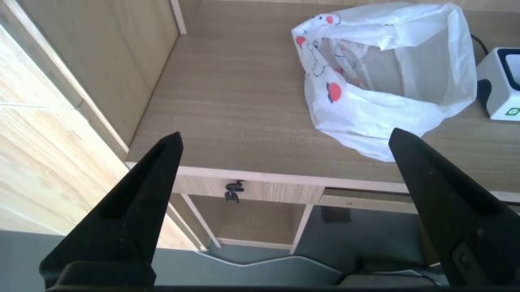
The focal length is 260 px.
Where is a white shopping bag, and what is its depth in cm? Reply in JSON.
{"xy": [390, 77], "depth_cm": 49.6}
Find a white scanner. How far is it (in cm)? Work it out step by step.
Pixel: (500, 99)
Edges: (498, 47), (498, 120)
Size in pixels = 120 − 47 = 73 px
Physical size ≈ 12.4 cm
Depth = focal length × physical size / size in pixels = 260 × 12.4 / 73 = 44.2 cm
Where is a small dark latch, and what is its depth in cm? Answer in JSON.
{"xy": [234, 192], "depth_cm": 46.4}
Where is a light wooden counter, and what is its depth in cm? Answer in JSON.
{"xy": [236, 105], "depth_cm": 46.6}
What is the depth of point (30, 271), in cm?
104.8
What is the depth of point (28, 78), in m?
0.28
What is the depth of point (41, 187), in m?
0.53
